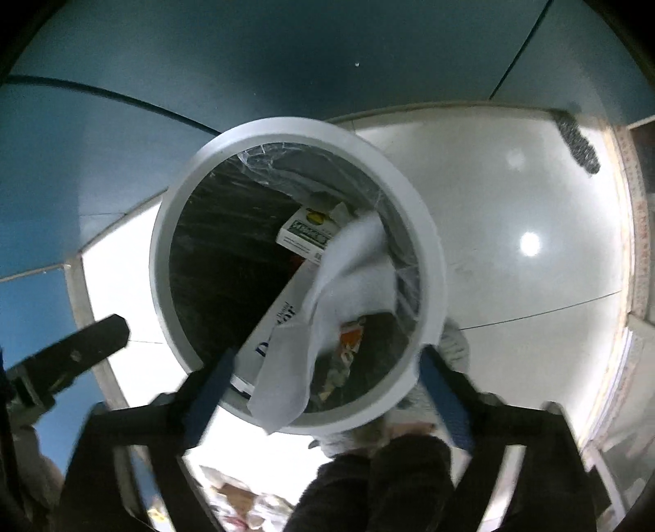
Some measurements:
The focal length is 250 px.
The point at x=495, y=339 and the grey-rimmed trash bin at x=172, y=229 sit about 0.440 meters from each other.
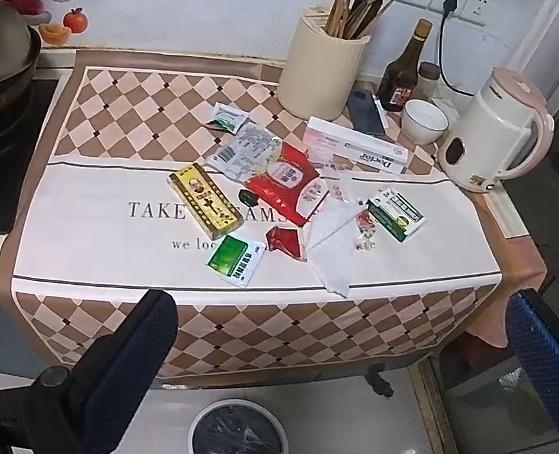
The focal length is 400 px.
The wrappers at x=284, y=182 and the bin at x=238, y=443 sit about 0.707 meters from each other.
